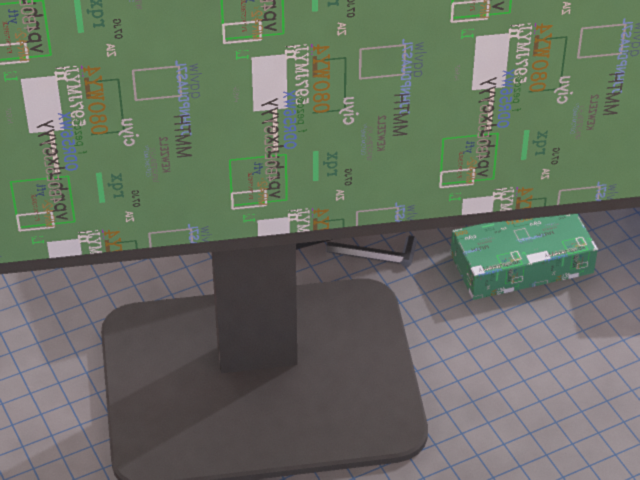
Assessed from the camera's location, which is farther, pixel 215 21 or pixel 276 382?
pixel 276 382

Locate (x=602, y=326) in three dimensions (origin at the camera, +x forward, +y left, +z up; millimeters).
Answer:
(1273, -209, -64)

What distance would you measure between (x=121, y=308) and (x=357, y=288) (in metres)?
0.176

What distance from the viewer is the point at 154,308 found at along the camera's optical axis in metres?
1.273

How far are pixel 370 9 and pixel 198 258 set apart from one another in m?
0.373

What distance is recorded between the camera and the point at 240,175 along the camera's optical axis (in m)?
1.081

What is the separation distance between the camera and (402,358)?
48.75 inches

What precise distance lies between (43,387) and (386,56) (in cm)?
37.9

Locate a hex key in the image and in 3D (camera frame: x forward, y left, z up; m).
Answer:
(376, 253), at (1.316, -0.043, -0.010)

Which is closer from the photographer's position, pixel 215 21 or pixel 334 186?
pixel 215 21

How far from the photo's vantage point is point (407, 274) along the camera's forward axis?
1311mm

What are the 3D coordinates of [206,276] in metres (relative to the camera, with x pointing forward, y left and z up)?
(1.309, 0.086, -0.028)

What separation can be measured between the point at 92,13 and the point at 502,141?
0.917ft

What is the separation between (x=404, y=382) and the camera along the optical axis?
48.13 inches

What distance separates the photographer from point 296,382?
4.011ft

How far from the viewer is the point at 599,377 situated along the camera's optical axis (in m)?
1.239

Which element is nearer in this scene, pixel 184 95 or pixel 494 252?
pixel 184 95

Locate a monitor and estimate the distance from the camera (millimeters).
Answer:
(282, 168), 1082 millimeters

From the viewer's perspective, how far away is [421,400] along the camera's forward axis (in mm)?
1213
